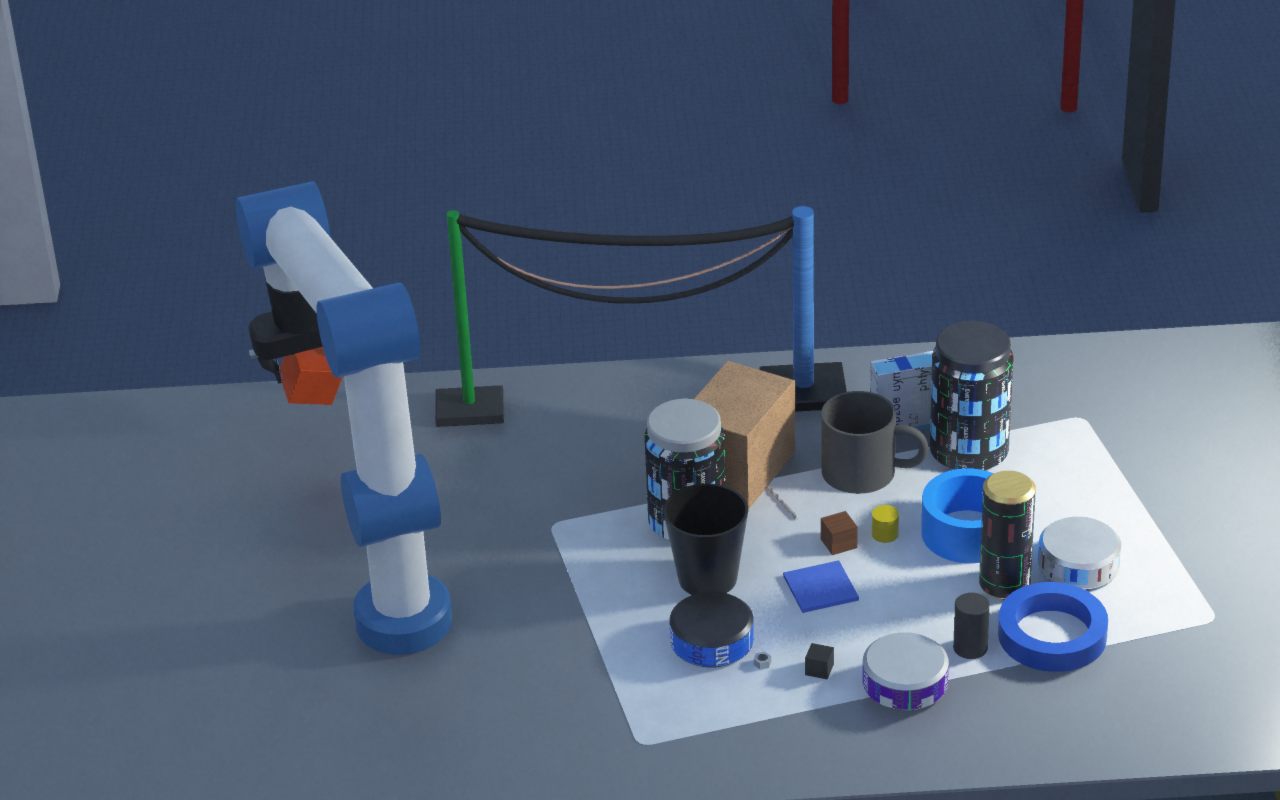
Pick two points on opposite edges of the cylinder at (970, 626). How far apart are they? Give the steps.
Physical span: about 6.7 cm
Edge pixels: (970, 658), (972, 593)
Apparent span = sqrt((972 - 970)^2 + (658 - 593)^2) = 65 px
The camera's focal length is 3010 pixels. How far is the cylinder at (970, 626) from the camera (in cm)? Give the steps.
Depth = focal length * physical span / apparent span = 3010 * 6.7 / 65 = 310.3 cm
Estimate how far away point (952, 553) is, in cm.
314.2
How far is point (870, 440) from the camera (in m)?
3.201
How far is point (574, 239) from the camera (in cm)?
324.8
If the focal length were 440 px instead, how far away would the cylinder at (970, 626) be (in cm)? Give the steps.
Depth = focal length * physical span / apparent span = 440 * 6.7 / 65 = 45.4 cm
